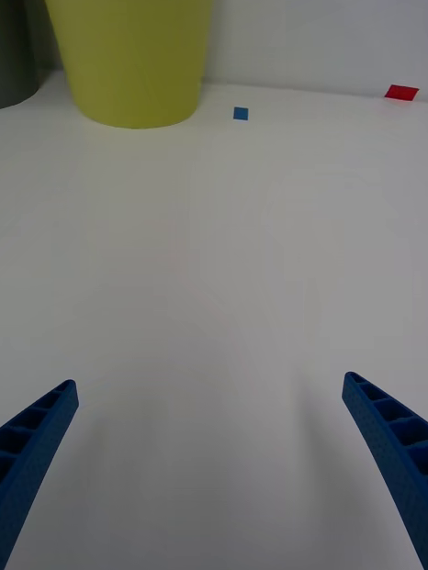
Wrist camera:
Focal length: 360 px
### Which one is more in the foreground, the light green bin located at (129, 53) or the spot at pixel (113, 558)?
the spot at pixel (113, 558)

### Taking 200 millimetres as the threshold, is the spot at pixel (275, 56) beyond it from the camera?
yes

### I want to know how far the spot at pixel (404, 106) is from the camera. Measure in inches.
21.1 inches

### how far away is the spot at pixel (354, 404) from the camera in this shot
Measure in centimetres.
13.8 centimetres

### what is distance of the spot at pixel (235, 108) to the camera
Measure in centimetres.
47.7 centimetres

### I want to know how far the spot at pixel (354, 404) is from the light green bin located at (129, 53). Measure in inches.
14.9 inches

